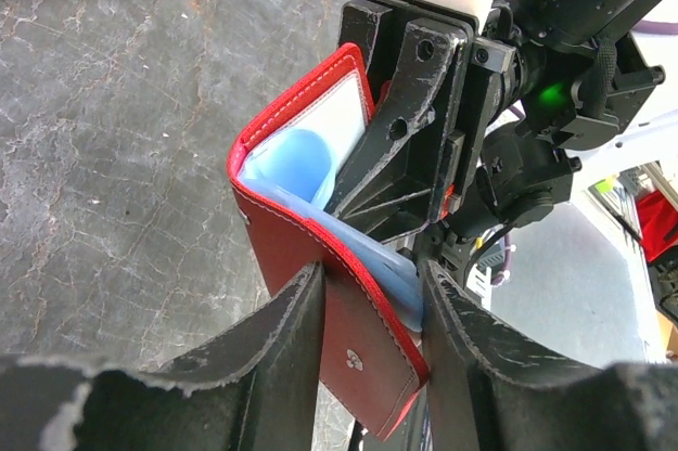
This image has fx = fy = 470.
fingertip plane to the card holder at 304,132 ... 5.0 cm.
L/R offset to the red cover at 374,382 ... Right 0.1 cm.
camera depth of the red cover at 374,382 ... 15.2 cm.
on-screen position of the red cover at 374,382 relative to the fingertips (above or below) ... Below.
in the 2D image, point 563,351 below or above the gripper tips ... Below.
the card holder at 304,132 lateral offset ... Left 2.4 cm.
